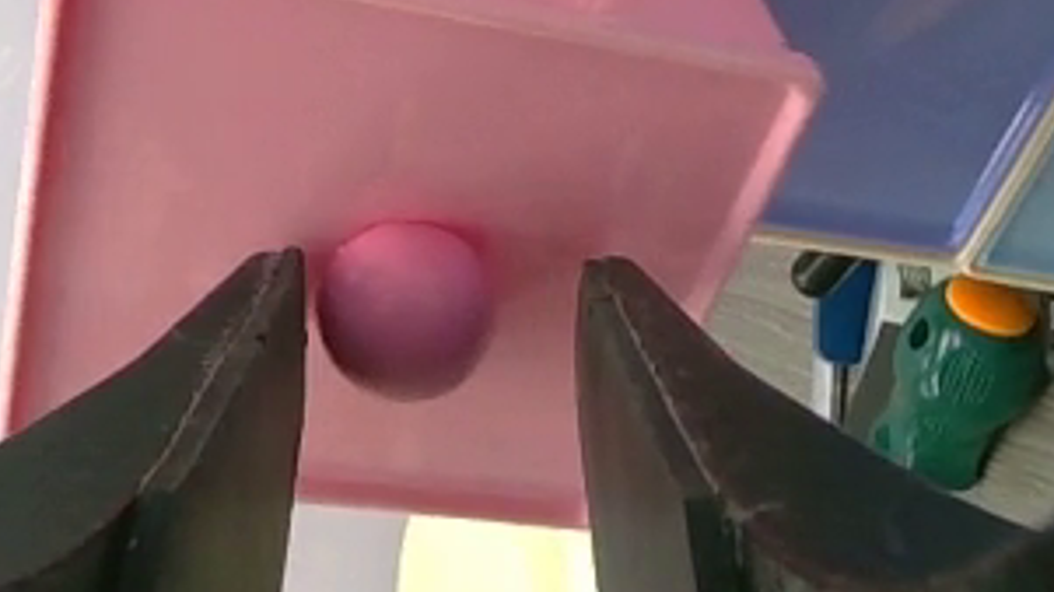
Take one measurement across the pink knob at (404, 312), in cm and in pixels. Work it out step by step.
True size ≈ 1.9 cm
Edge pixels: (404, 222), (404, 397)
Size in the image = 397 − 222 = 175 px
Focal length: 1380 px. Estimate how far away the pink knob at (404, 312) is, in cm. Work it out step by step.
Depth = focal length × true size / size in the image = 1380 × 1.9 / 175 = 15.0 cm
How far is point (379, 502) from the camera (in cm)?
17.1
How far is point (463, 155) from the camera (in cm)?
14.2
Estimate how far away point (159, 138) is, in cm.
13.9
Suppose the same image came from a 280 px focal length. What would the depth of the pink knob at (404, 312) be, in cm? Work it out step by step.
Depth = focal length × true size / size in the image = 280 × 1.9 / 175 = 3.0 cm
